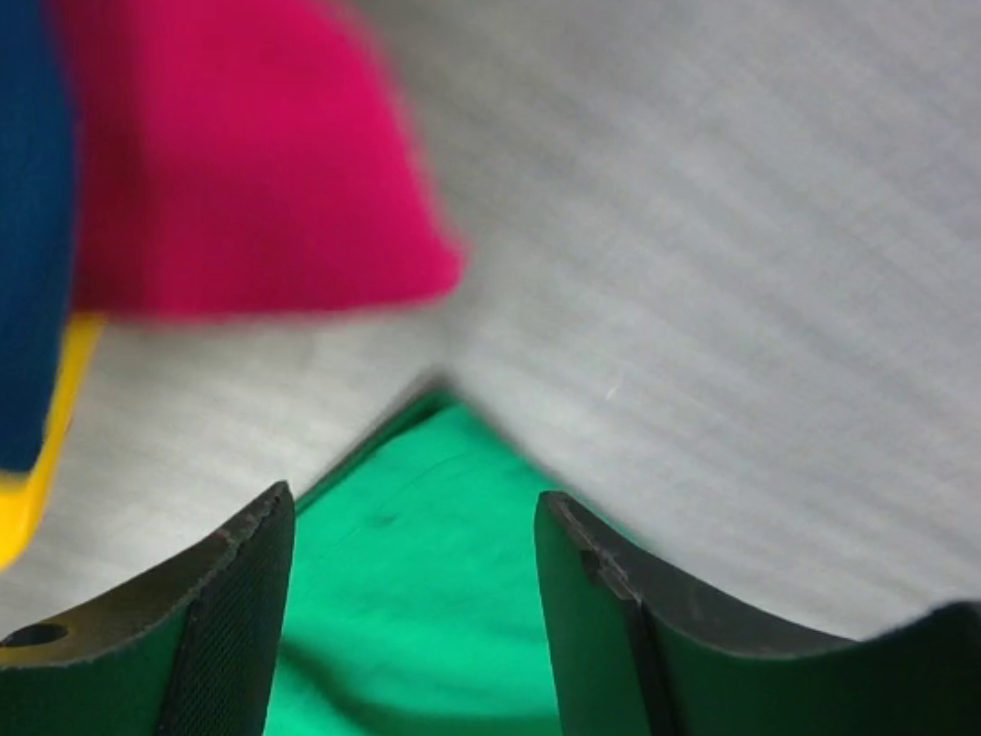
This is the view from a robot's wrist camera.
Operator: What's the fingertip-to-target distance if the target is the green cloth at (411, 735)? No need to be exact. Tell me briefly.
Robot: Distance from the fingertips to the green cloth: 14 cm.
